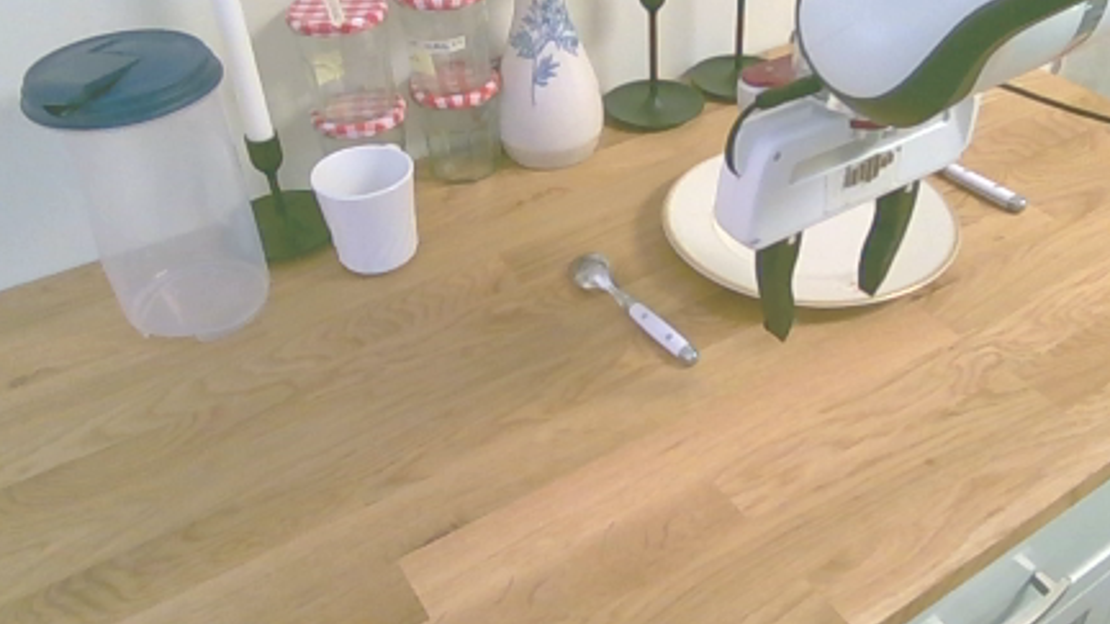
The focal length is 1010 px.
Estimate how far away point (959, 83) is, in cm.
42.5
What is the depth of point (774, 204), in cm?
59.7
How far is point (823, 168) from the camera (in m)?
0.608
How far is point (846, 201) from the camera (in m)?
0.636
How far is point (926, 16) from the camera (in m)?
0.413
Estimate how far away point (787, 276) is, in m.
0.653
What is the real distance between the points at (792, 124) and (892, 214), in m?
0.146
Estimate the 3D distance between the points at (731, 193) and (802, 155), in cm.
4.8
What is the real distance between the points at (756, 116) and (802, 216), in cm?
7.9
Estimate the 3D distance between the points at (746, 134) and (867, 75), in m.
0.139
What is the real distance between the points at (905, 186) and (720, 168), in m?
0.153
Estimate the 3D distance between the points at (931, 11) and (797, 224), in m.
0.224
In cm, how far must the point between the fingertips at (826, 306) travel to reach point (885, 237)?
6.4
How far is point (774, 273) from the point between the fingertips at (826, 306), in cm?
7.8
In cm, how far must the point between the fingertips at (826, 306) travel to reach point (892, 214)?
8.1
